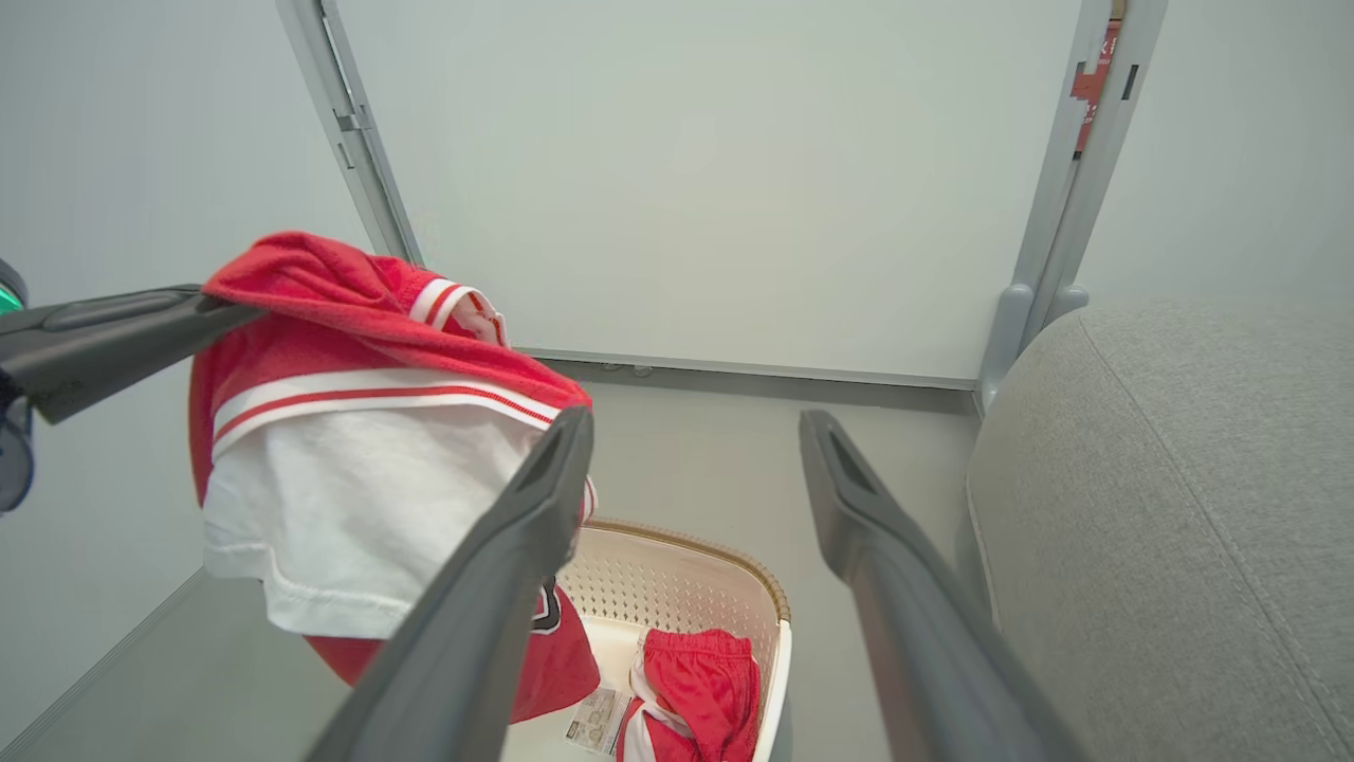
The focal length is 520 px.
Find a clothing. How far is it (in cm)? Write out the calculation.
Location: (373, 411)
Edge pixels: (207, 568), (450, 282)
Size in the image = sqrt((450 - 207)**2 + (568 - 282)**2) = 375 px
Actual size ~ 15.1 cm
Depth = focal length * actual size / size in the image = 520 * 15.1 / 375 = 20.9 cm
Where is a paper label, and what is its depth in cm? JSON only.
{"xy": [595, 728], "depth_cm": 48.0}
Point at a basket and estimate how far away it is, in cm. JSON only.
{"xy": [646, 578], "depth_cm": 52.6}
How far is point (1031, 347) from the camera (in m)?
0.48
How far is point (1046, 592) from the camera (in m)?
0.35
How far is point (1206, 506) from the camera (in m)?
0.26
